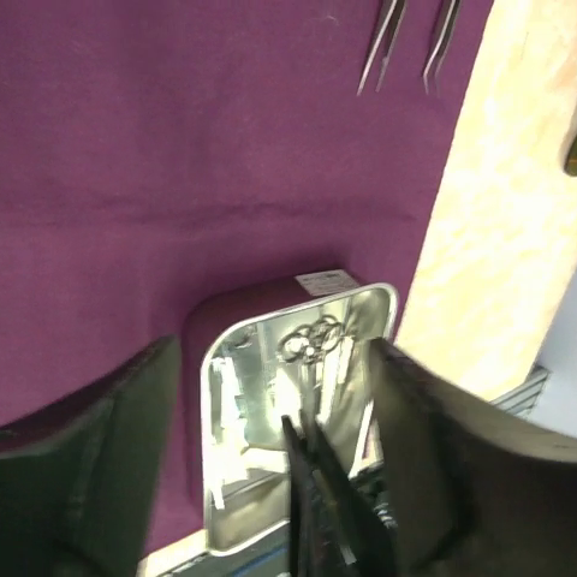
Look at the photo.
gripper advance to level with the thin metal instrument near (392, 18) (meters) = 0.229
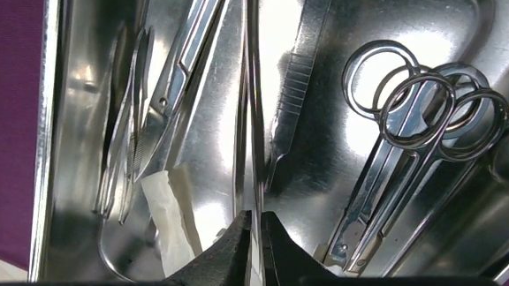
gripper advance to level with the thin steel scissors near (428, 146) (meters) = 0.013
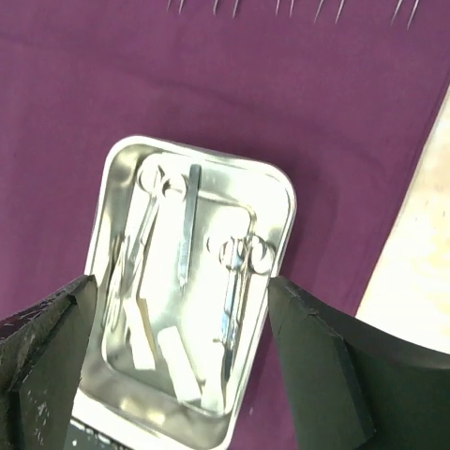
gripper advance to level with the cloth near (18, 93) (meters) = 0.277
